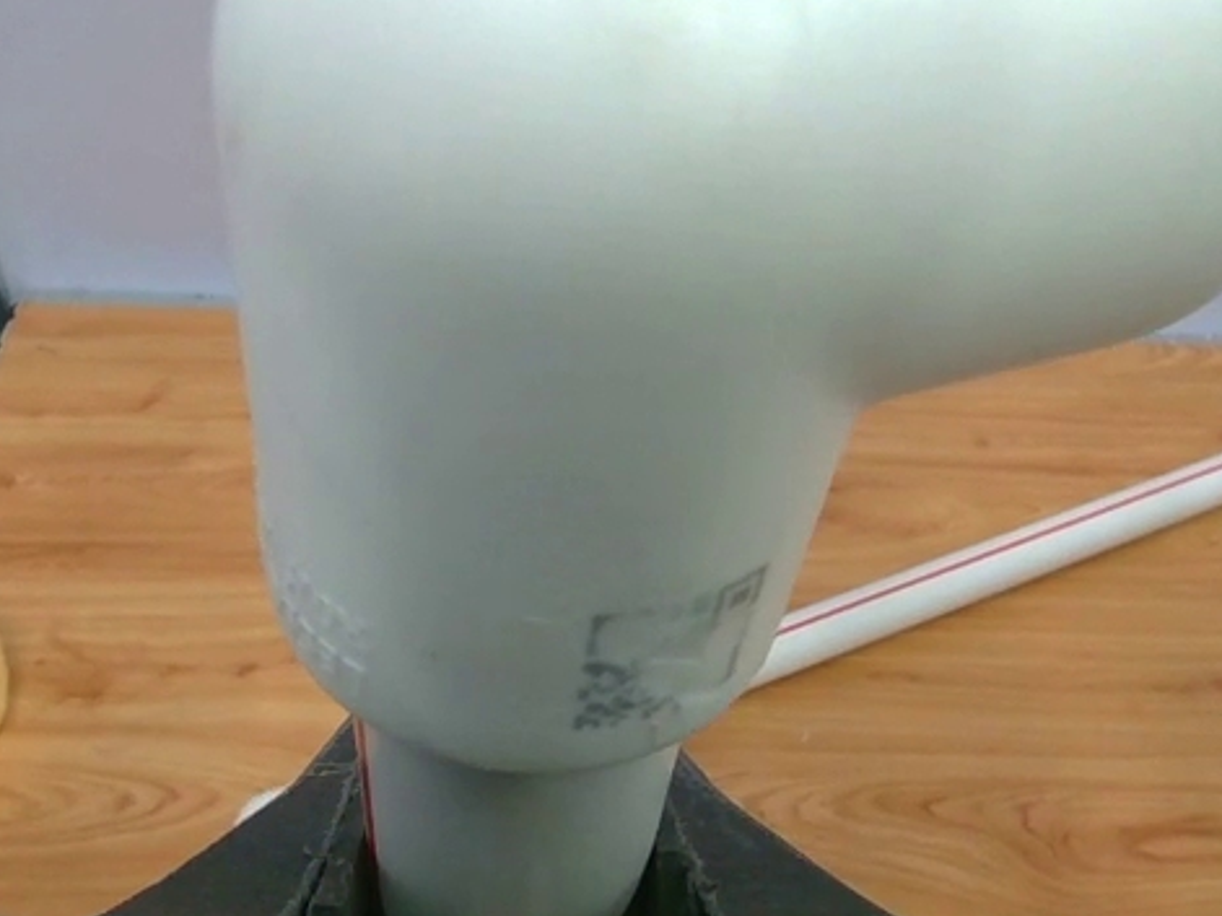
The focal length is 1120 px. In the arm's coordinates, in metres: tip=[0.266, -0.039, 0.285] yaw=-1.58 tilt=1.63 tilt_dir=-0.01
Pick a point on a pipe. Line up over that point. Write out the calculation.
Pipe: at (979, 572)
Where the gripper would land: below the image
Error right in the image ≈ 0.223 m
Error up in the image ≈ 0.267 m
Image right, in the arm's axes = (cos(yaw), sin(yaw)) = (cos(-1.58), sin(-1.58)) = (-0.009, -1.000)
Image up, in the arm's axes = (-sin(yaw), cos(yaw)) = (1.000, -0.009)
Move = error right × image right + error up × image up = 0.223 × (-0.009, -1.000) + 0.267 × (1.000, -0.009) = (0.265, -0.225) m
Goal = tip + move = (0.266, -0.039) + (0.265, -0.225) = (0.531, -0.264) m
Length of the move = √(0.265² + (-0.225)²) = 0.348 m
Lined up before the move (within 0.02 m)? 0.348 ≥ 0.02, so no
